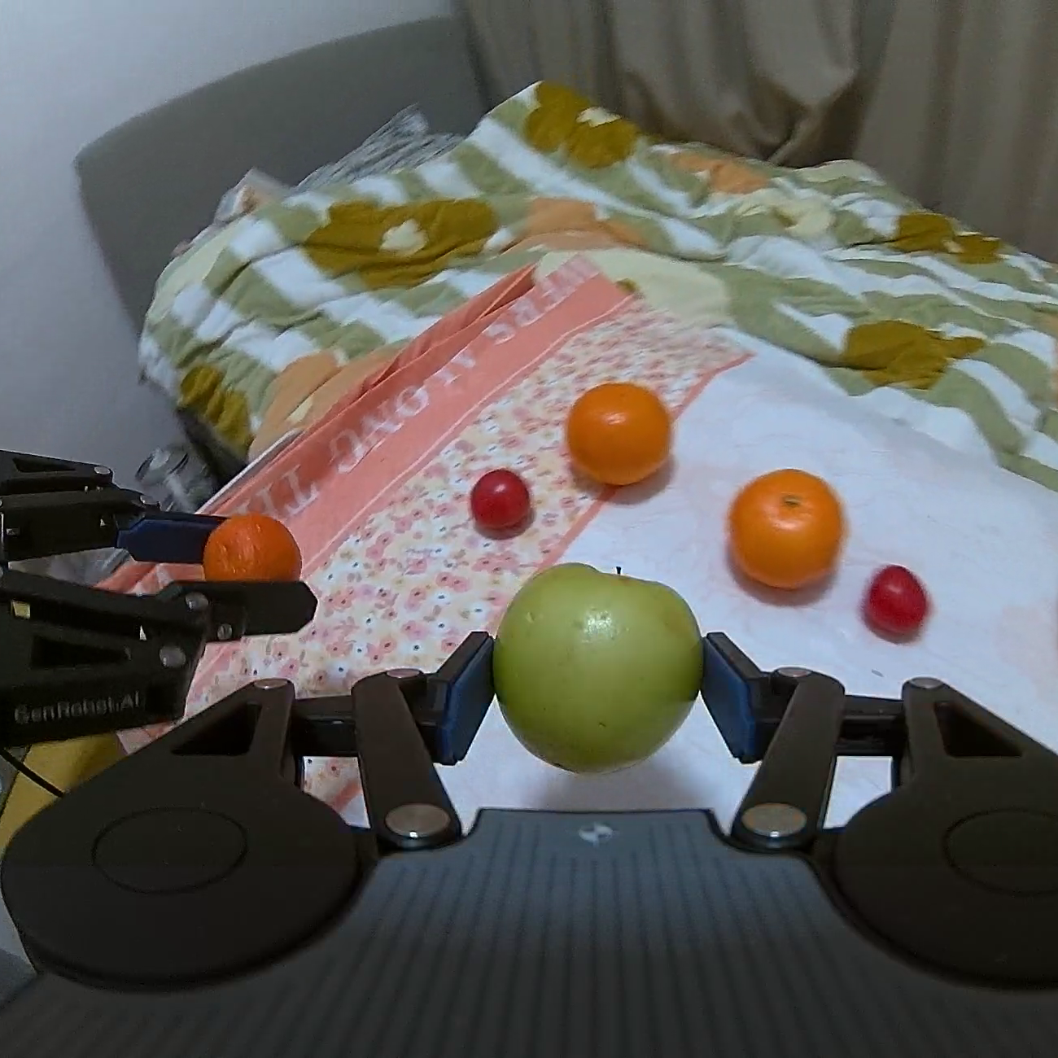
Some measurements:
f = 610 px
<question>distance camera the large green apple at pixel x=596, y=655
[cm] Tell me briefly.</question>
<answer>Maybe 11.8 centimetres.</answer>
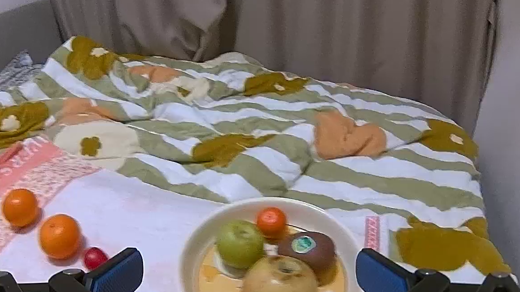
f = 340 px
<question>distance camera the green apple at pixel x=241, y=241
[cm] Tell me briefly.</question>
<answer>Maybe 33.6 centimetres.</answer>
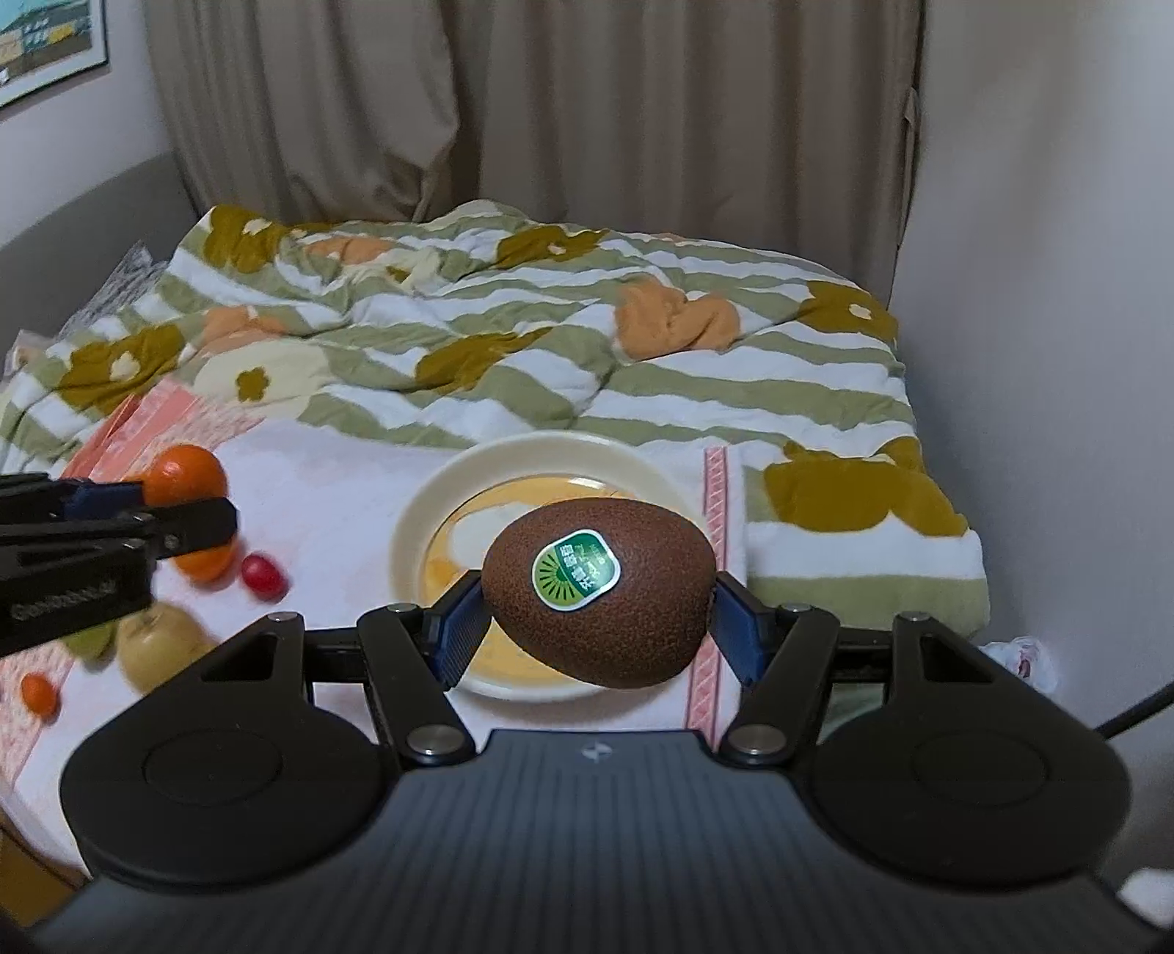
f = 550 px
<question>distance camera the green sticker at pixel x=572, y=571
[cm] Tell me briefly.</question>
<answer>Maybe 11.5 centimetres.</answer>
